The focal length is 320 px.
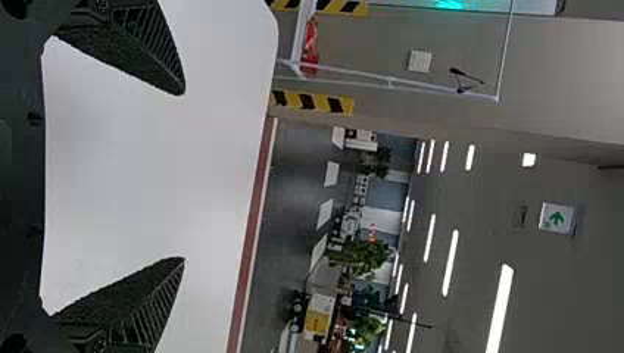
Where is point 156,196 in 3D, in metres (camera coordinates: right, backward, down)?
(-0.167, -0.342, 0.023)

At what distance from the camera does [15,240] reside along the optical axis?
0.102 metres

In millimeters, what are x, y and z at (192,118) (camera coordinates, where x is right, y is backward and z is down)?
(-143, -379, -68)

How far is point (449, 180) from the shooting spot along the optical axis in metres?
7.374

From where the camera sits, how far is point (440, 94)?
1.902 m

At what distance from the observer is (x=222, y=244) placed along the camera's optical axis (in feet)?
1.682

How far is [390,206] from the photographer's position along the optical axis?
45.746 ft

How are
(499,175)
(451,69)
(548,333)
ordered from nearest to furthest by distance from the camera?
1. (451,69)
2. (548,333)
3. (499,175)

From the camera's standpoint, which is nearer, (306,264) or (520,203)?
(520,203)

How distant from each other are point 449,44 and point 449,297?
5.140 m

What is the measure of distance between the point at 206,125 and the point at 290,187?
381.1 cm

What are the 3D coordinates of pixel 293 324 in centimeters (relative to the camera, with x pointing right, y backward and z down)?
(-32.3, -553.9, 260.4)

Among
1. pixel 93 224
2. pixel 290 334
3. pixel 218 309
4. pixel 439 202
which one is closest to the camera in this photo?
pixel 93 224

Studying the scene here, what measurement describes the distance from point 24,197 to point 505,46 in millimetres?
2038

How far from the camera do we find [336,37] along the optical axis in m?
2.050

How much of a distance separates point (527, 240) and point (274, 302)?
3.178 metres

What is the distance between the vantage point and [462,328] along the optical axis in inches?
188.66

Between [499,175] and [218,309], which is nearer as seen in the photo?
[218,309]

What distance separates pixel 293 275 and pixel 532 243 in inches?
134.80

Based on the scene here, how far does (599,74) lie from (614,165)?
90.6cm

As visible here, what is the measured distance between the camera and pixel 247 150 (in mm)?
541

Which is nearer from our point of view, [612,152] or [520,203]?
[612,152]

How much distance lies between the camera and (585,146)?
1.866 meters
